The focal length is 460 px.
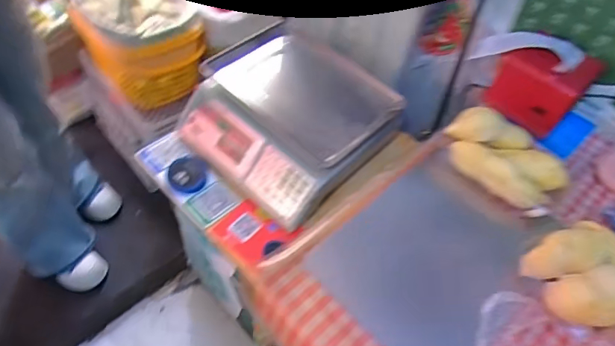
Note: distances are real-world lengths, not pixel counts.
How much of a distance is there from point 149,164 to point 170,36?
1.785 ft

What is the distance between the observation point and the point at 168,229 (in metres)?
1.497

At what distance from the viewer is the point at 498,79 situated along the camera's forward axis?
77.7 centimetres

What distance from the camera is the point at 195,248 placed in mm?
1268

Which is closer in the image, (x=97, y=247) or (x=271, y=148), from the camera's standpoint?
(x=271, y=148)

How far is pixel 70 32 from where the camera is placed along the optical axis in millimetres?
1461

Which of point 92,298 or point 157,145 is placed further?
point 92,298

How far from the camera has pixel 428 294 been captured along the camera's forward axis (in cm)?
91.4

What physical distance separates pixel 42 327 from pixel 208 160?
2.655ft

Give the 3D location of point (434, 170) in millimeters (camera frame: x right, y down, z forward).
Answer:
(227, -5, 817)

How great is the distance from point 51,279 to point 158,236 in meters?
0.321

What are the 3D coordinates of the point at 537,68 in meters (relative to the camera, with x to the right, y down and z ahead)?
(0.366, -0.167, 0.729)

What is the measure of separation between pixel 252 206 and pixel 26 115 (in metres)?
0.639

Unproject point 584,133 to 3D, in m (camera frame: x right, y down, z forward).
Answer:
(0.496, -0.072, 0.822)

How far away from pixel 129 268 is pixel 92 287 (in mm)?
110

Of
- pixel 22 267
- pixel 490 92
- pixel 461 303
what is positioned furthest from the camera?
pixel 22 267

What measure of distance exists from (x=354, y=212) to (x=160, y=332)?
924 mm

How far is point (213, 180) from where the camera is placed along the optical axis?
86.2 cm

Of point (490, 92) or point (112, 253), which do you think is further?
point (112, 253)

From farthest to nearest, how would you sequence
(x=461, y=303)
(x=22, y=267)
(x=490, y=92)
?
(x=22, y=267), (x=461, y=303), (x=490, y=92)

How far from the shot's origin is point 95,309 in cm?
132.4

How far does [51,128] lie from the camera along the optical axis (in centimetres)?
119.9

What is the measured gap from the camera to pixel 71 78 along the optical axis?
150.4 cm
